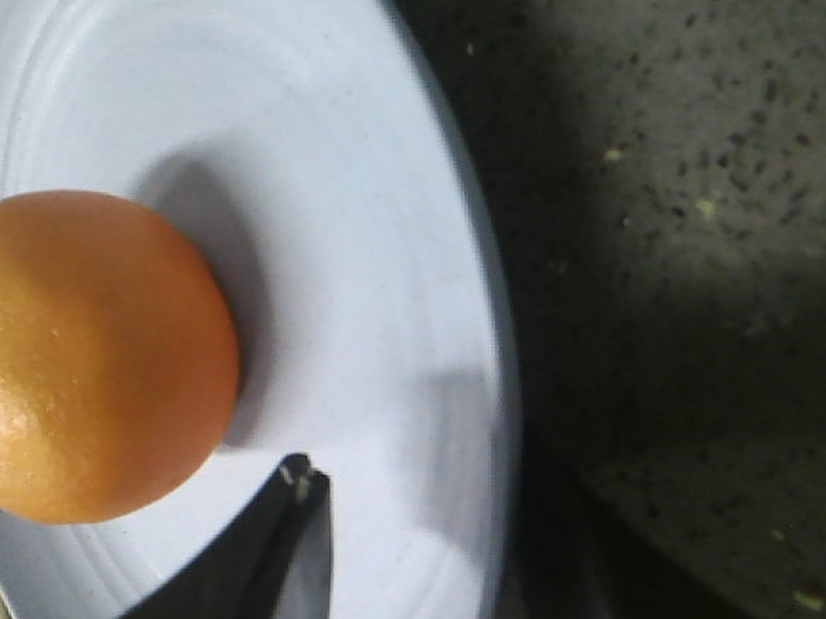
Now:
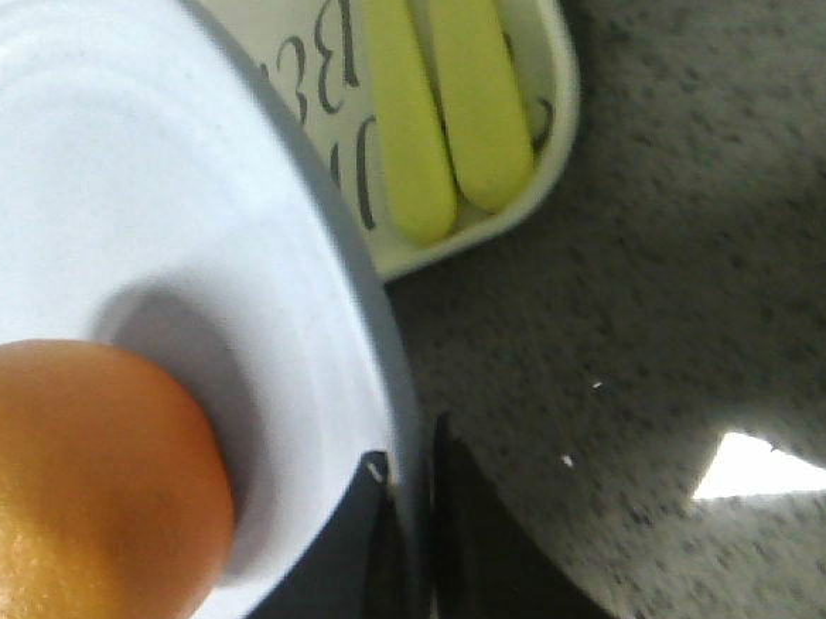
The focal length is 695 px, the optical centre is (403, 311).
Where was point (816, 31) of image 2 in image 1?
out of view
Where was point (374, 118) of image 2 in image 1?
out of view
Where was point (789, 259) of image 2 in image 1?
out of view
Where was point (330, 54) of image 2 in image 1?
out of view
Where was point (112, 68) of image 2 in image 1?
out of view
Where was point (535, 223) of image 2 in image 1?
out of view
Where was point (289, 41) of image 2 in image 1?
out of view
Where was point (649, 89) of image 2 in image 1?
out of view
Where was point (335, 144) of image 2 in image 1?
out of view
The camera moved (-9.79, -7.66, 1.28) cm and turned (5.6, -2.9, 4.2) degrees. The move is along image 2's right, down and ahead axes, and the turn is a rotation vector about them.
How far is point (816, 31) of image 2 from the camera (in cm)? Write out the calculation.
Same point in image 1: out of view, so can't triangulate
Depth by eye ≈ 13.5 cm
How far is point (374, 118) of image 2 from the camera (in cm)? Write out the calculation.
Same point in image 1: out of view, so can't triangulate
Depth by eye ≈ 20.4 cm
